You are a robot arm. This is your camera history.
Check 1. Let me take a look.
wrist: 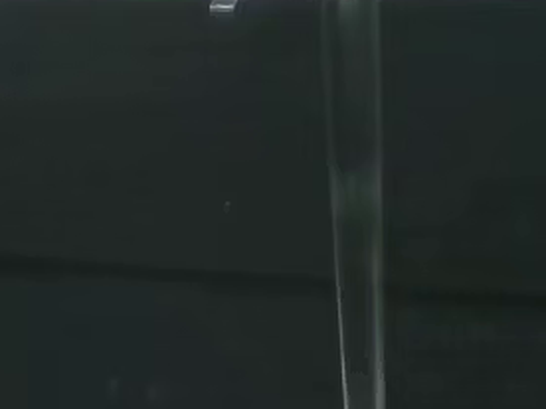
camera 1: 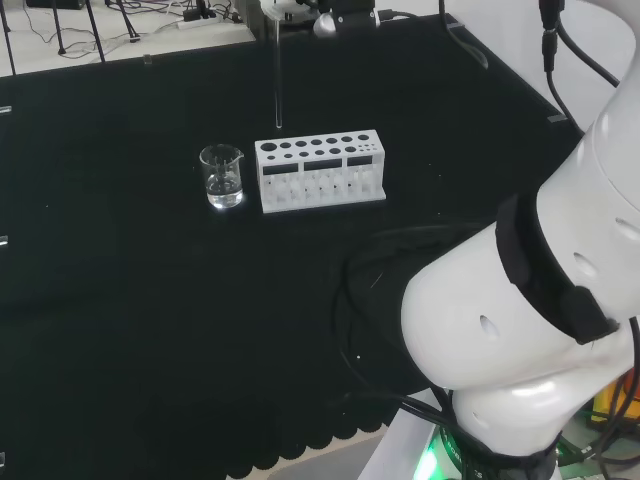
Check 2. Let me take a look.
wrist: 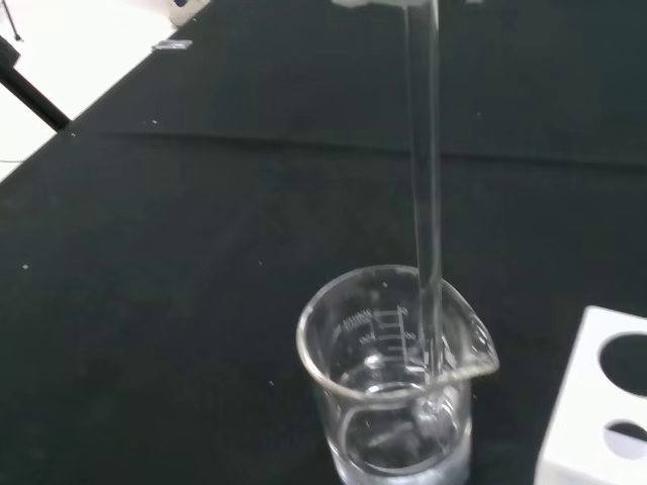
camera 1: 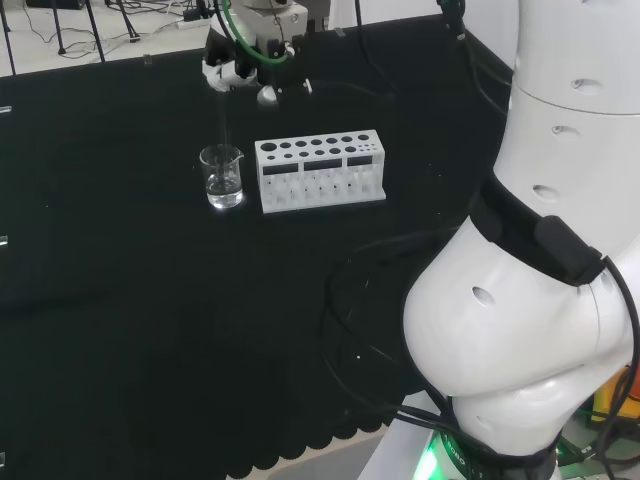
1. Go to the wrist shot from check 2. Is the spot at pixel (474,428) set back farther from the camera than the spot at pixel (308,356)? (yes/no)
Yes
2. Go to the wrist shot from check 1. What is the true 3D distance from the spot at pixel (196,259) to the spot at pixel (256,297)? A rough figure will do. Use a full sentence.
The estimated distance from the spot at pixel (256,297) to the spot at pixel (196,259) is 45 mm.
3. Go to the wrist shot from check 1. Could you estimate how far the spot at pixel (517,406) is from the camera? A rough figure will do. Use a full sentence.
The camera sees the spot at pixel (517,406) at a depth of 555 mm.
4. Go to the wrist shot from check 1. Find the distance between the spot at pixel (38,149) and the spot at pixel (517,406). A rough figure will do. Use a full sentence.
A string stretched from the spot at pixel (38,149) to the spot at pixel (517,406) would measure 338 mm.
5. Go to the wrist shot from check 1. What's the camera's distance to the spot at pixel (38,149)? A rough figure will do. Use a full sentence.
The z-distance from the camera to the spot at pixel (38,149) is 740 mm.
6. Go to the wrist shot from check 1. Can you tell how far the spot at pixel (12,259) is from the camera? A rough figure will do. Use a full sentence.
The spot at pixel (12,259) lies at roughly 653 mm from the camera.
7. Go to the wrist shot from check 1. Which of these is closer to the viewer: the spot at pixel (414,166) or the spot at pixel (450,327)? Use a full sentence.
Looking at the spot at pixel (414,166) and the spot at pixel (450,327), the camera sits closer to the spot at pixel (450,327).
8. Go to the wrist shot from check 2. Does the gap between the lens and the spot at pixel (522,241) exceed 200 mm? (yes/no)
Yes
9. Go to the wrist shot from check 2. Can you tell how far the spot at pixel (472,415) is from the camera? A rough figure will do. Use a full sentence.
The spot at pixel (472,415) lies at roughly 308 mm from the camera.
